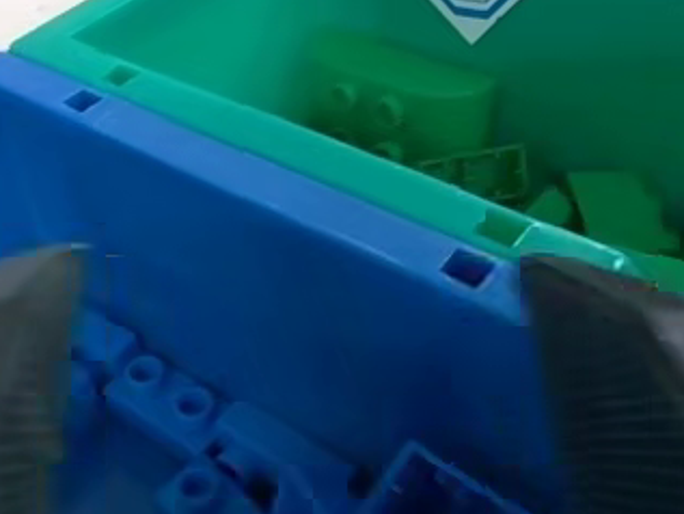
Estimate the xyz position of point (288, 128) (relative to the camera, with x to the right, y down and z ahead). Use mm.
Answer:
(-11, -26, 170)

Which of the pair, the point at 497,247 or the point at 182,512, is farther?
the point at 182,512

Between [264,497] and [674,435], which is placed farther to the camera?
[264,497]

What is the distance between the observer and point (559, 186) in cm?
24.9

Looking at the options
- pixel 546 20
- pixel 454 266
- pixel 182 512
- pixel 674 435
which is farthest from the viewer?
pixel 546 20

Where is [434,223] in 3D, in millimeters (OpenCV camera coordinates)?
(16, -6, 149)

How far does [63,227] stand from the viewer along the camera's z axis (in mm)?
202

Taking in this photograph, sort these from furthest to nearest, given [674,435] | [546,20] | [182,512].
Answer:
1. [546,20]
2. [182,512]
3. [674,435]

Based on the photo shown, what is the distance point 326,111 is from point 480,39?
5.3cm

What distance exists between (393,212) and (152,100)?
6.2 centimetres

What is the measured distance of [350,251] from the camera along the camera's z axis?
0.15 m

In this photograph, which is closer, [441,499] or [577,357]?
[577,357]

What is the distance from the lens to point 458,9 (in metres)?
0.24

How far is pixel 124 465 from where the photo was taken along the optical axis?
7.85 inches

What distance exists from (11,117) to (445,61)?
0.13 m

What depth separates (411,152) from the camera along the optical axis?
0.26 metres

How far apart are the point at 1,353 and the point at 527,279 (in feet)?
0.20

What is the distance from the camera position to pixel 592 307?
86mm

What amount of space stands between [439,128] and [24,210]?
0.391 feet

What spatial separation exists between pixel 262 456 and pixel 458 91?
0.12 metres

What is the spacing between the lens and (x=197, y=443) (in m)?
0.19

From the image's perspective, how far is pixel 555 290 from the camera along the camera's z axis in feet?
0.32

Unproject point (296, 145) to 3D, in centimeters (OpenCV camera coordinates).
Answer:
(-0.9, -2.2, 16.7)
